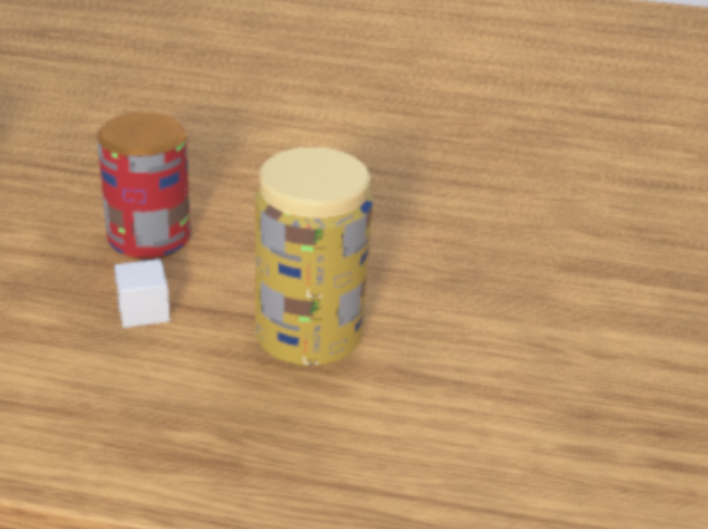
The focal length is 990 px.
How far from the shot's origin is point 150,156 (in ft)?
2.642

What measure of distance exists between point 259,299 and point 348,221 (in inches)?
4.09

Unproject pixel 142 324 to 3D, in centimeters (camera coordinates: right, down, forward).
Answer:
(-16.9, 4.8, 79.3)

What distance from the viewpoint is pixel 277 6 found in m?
1.372

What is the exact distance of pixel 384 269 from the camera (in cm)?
87.6

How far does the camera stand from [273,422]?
71.2 centimetres

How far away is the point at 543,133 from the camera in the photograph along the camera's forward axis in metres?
1.107

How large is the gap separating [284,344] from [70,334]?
0.174 m

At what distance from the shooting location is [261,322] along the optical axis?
0.758 m

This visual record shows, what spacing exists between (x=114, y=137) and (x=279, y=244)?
207mm

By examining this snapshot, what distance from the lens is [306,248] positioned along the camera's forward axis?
695 millimetres

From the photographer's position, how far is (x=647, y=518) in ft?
2.167

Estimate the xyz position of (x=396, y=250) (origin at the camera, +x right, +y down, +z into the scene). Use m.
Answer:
(0.038, -0.013, 0.902)

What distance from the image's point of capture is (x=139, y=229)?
0.843 meters

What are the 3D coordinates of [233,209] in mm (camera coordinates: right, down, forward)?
(-115, -52, 941)
